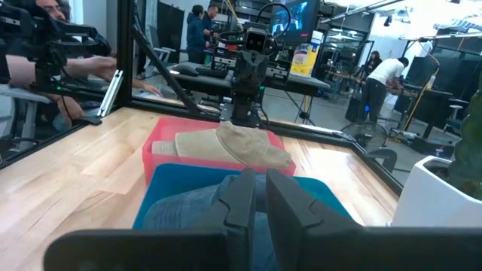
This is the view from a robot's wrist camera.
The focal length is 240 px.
[request] Looking at the image, is the denim hat located at (175, 211) situated on the gripper's left or right?
[reply] left
[request] So how far away from us is the denim hat located at (175, 211) in this picture?
[reply] roughly 27.2 centimeters
[request] wrist cam says up or down from the gripper's centerline for the denim hat located at (175, 211)?
[reply] down
